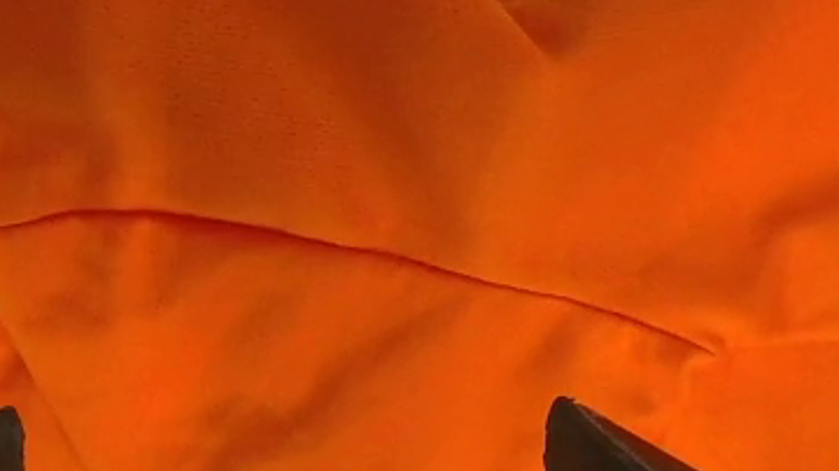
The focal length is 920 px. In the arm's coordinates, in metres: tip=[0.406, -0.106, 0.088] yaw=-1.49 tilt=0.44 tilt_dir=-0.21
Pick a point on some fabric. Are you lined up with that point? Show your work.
Fabric: pixel (320, 194)
Going straight down, the gripper lands at: (248, 288)
Offset right in the picture ≈ 0.016 m
Offset up in the picture ≈ 0.021 m
Picture right, in the arm's axes = (cos(yaw), sin(yaw)) = (cos(-1.49), sin(-1.49)) = (0.081, -0.997)
Picture up, in the arm's axes = (-sin(yaw), cos(yaw)) = (0.997, 0.081)
Move = offset right × picture right + offset up × picture up = 0.016 × (0.081, -0.997) + 0.021 × (0.997, 0.081) = (0.022, -0.014) m
Target = tip + move = (0.406, -0.106) + (0.022, -0.014) = (0.428, -0.120) m
Distance to move = √(0.022² + (-0.014)²) = 0.026 m
Lined up (within 0.02 m)? 0.026 ≥ 0.02, so no
